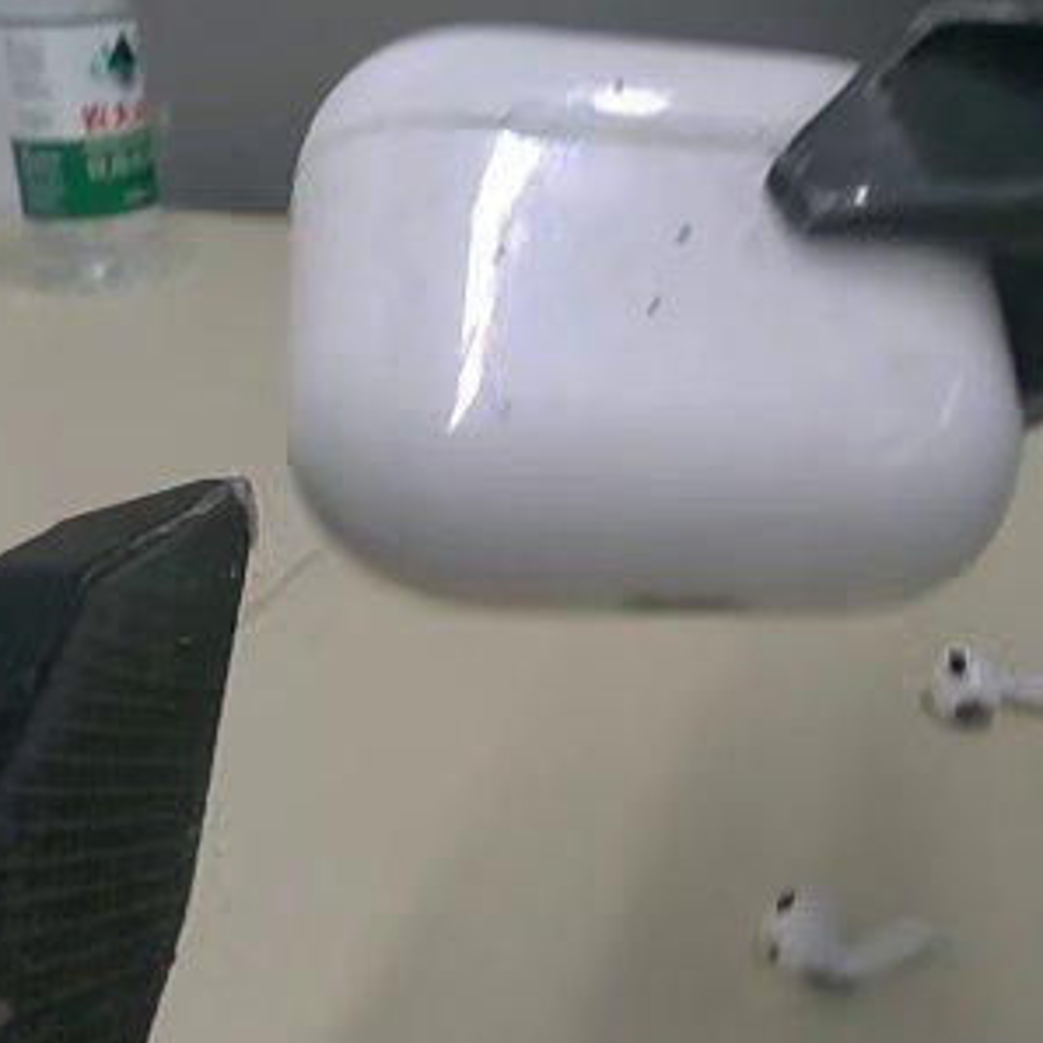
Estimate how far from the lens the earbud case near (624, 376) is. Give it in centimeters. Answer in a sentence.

The earbud case near (624, 376) sits 9.2 centimetres from the camera.

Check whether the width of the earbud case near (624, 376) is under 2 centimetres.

Nope.

